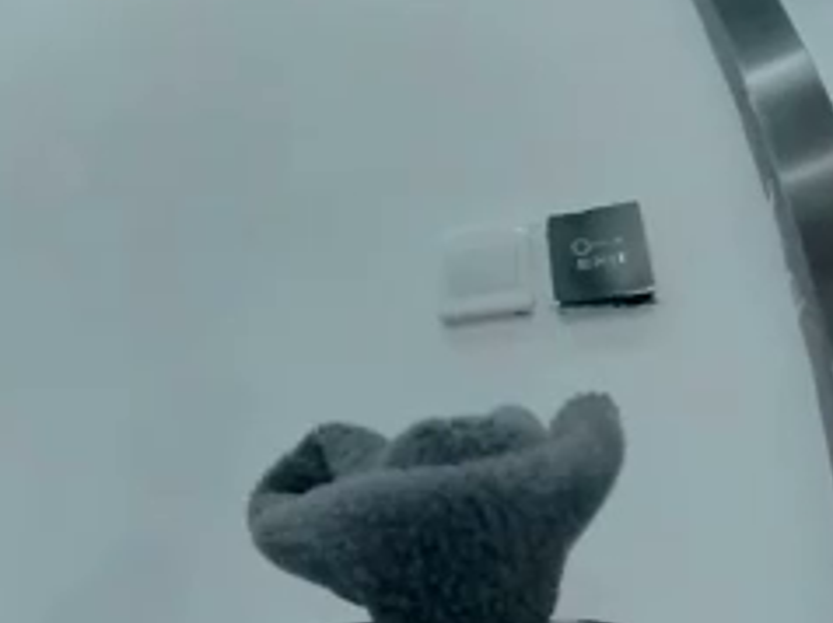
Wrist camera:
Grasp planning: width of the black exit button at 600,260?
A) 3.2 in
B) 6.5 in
A) 3.2 in
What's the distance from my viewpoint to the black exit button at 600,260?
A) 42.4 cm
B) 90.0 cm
A) 42.4 cm
